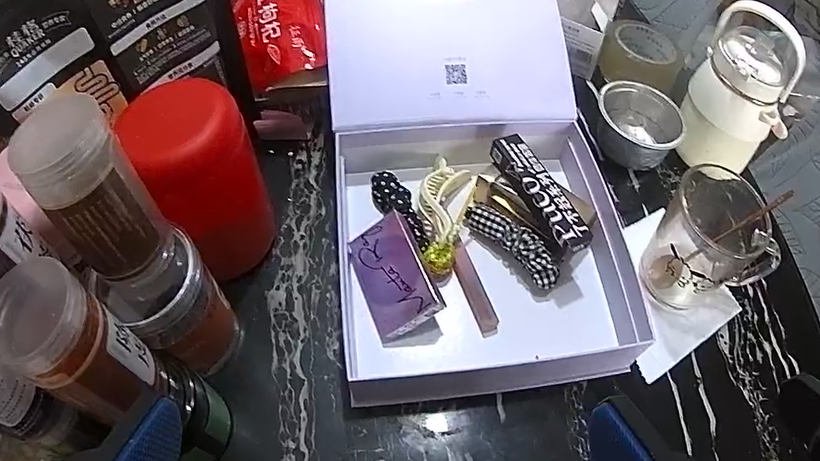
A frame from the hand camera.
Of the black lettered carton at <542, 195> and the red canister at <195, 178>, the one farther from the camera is the black lettered carton.
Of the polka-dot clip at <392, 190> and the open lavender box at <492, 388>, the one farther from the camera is the polka-dot clip.
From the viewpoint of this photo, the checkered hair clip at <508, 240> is 41 centimeters away.
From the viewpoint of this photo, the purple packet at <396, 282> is 39 centimeters away.
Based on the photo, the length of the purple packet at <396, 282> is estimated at 9 centimeters.
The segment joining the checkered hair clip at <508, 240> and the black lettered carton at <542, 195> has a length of 5 centimeters.
